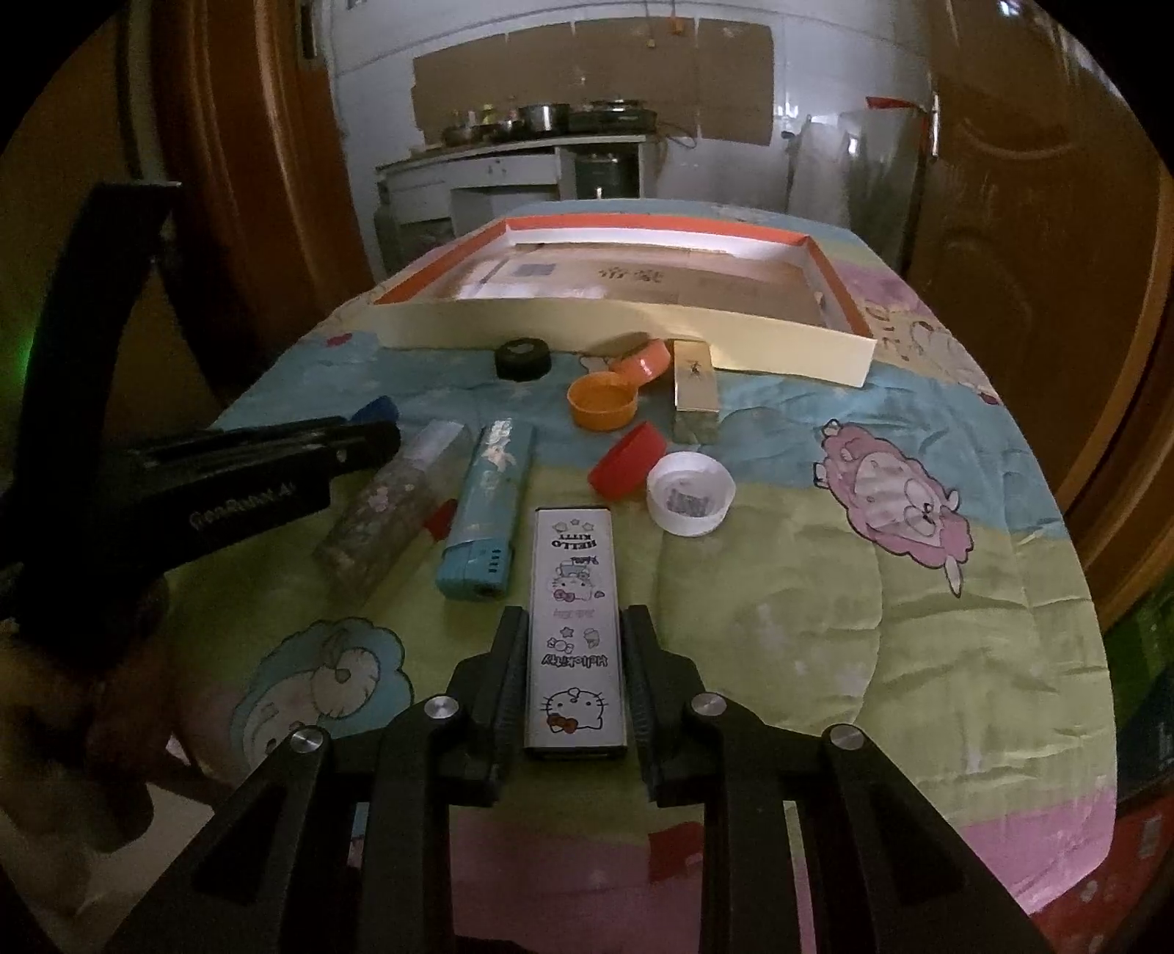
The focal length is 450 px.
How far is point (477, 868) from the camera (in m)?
0.09
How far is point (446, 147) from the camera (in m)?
1.47
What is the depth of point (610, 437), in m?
0.19
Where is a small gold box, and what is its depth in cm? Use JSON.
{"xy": [695, 382], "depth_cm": 18.5}
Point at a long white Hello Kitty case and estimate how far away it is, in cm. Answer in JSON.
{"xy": [577, 687], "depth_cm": 10.4}
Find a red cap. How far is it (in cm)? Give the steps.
Pixel: (625, 465)
Endpoints: (599, 493), (660, 433)
Span in pixels = √((660 − 599)² + (493 − 433)²) = 86 px
Physical span ≈ 2.9 cm
Distance from the camera = focal length × physical span / span in pixels = 450 × 2.9 / 86 = 15.2 cm
